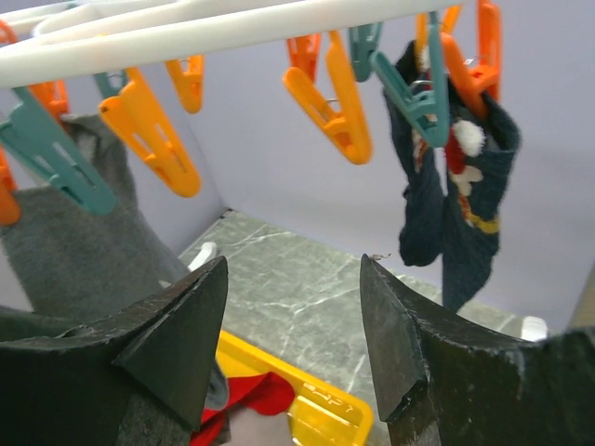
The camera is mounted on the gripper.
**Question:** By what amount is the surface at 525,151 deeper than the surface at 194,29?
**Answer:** Around 10.6 inches.

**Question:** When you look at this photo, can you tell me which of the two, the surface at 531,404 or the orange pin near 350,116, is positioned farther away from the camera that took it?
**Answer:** The orange pin near 350,116.

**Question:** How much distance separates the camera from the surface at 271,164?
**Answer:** Around 28.1 inches.

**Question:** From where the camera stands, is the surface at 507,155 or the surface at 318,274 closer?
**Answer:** The surface at 507,155.

